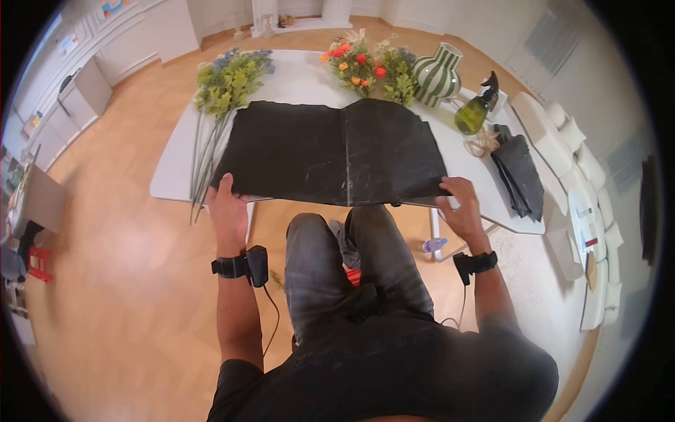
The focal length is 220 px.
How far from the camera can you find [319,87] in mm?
521

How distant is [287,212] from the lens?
1180 millimetres

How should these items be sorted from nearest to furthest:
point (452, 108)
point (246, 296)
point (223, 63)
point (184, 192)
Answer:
point (246, 296), point (184, 192), point (223, 63), point (452, 108)

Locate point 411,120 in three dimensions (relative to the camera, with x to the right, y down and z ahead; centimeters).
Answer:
(21.3, -22.8, 48.7)

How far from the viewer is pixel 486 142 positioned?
508 mm

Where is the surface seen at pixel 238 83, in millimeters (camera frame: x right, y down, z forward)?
(-225, -324, 449)

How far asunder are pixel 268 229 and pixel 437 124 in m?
0.932

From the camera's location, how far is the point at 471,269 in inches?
14.28

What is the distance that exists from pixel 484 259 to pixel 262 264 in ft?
1.353

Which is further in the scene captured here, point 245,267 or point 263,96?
point 263,96

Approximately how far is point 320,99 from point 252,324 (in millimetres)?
527

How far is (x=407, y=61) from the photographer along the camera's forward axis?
0.497 meters

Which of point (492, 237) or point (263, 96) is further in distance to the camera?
point (492, 237)

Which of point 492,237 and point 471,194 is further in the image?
point 492,237

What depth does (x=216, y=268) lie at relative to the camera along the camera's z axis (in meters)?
0.321

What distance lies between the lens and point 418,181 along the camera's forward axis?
1.371ft

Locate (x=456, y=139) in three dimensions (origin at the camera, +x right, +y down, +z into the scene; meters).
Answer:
(0.375, -0.209, 0.523)

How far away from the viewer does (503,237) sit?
1267 millimetres

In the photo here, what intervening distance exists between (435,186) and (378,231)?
0.567ft

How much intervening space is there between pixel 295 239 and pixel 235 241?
0.213m

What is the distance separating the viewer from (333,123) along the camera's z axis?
477 mm

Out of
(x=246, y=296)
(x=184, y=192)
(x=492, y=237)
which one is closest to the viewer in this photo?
(x=246, y=296)

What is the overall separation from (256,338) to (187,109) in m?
0.593
